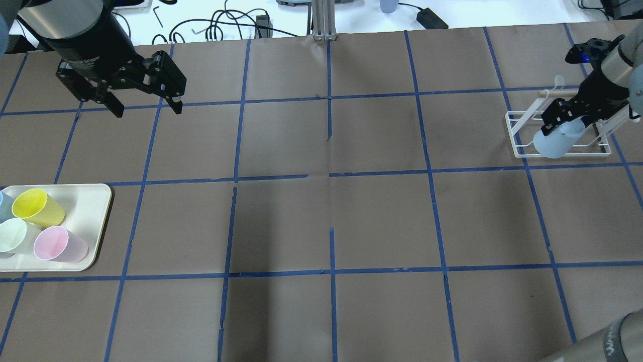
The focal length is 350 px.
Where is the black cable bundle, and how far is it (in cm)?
(221, 17), 123.2 cm
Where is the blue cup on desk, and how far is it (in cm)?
(388, 6), 118.8 cm
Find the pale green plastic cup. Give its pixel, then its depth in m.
(16, 235), 0.815 m
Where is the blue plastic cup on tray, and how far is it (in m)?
(6, 213), 0.819 m
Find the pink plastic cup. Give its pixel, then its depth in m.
(57, 244), 0.808 m
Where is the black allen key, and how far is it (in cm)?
(153, 10), 128.9 cm
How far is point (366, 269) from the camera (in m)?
0.781
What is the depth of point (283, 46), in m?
1.076
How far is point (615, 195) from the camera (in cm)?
82.9
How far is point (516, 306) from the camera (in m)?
0.741
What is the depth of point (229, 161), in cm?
91.5
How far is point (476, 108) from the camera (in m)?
0.943
